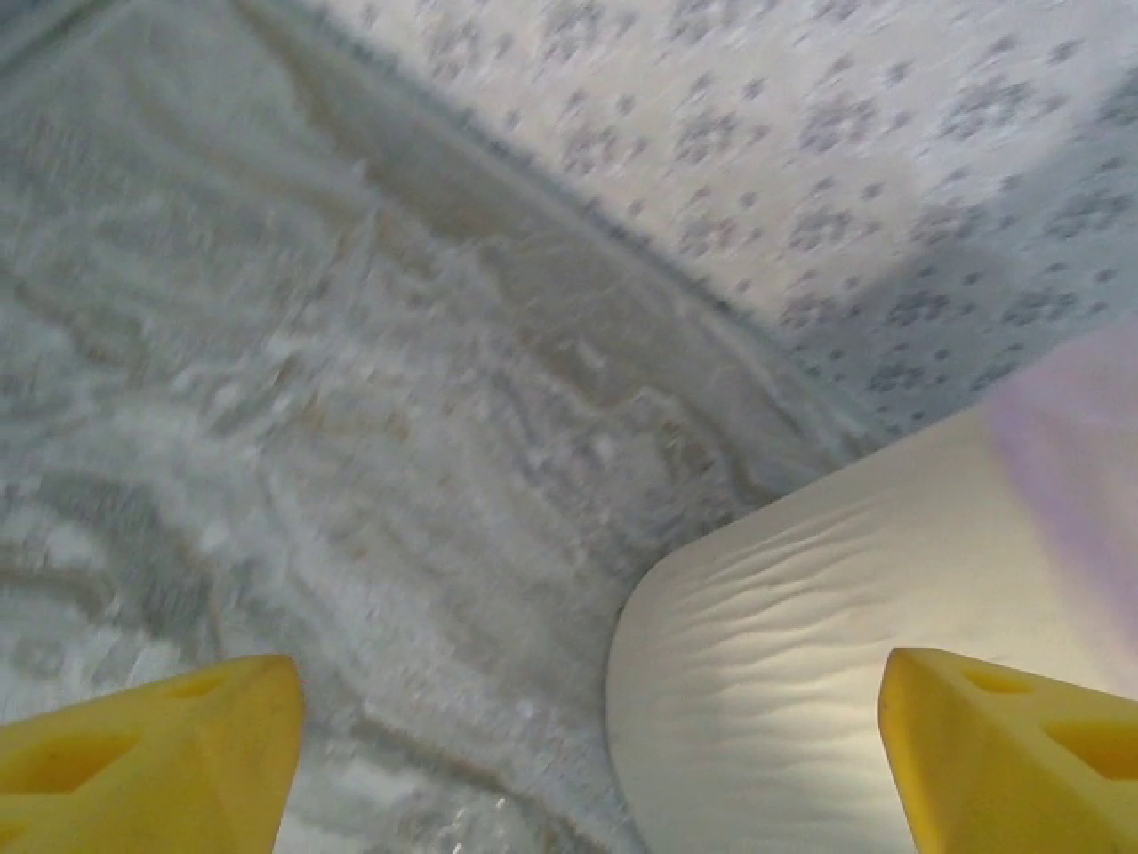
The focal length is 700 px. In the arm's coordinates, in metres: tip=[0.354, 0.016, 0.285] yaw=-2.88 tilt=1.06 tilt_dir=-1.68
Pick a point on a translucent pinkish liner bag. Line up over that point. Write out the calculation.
Translucent pinkish liner bag: at (1060, 417)
Going straight down, the gripper lands at: (244, 770)
Error right in the picture ≈ 0.166 m
Error up in the picture ≈ 0.090 m
Picture right, in the arm's axes = (cos(yaw), sin(yaw)) = (cos(-2.88), sin(-2.88)) = (-0.966, -0.259)
Picture up, in the arm's axes = (-sin(yaw), cos(yaw)) = (0.259, -0.966)
Move = error right · picture right + error up · picture up = 0.166 · (-0.966, -0.259) + 0.090 · (0.259, -0.966) = (-0.137, -0.130) m
New position = tip + move = (0.354, 0.016) + (-0.137, -0.130) = (0.217, -0.114) m
Length of the move = √((-0.137)² + (-0.130)²) = 0.189 m
Lined up to begin with (within 0.02 m)? 0.189 ≥ 0.02, so no
